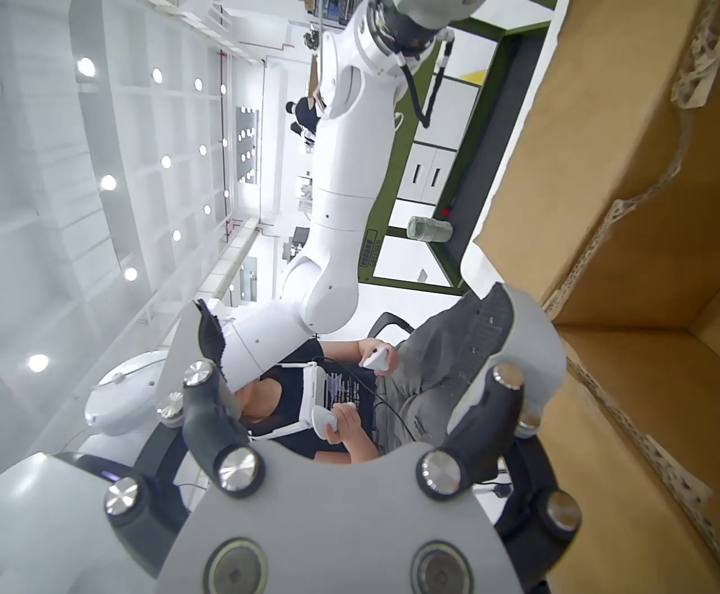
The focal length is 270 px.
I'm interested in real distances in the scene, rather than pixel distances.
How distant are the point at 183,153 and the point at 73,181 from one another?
7.170ft

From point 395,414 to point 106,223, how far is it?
5571 mm

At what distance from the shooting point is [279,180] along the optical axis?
654.5 centimetres

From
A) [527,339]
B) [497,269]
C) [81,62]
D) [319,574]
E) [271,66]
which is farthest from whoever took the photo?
[271,66]

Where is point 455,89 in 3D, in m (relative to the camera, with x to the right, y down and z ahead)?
(0.571, -1.061, 1.366)

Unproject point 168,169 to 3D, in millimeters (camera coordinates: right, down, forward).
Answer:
(-3562, -2327, 5120)

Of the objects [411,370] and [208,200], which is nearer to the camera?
[411,370]

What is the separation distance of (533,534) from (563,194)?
0.175 meters

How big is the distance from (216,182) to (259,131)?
1614 mm

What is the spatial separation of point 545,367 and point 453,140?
1766 millimetres

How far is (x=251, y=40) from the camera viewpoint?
5.240 metres

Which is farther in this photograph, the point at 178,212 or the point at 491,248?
the point at 178,212

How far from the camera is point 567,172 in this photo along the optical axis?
15.0 cm

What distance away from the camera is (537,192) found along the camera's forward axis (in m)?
0.169

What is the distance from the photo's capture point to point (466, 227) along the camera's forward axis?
2.869 feet

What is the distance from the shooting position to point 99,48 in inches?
134.48

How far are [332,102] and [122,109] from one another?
5796mm

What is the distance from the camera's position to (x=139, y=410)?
29.1 centimetres

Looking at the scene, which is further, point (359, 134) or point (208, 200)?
point (208, 200)

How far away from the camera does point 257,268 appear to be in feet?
21.172

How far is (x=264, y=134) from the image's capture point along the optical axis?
20.023ft

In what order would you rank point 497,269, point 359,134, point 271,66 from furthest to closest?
point 271,66 > point 359,134 > point 497,269

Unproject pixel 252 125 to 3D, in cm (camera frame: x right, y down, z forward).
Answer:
(-230.6, -382.5, 620.0)
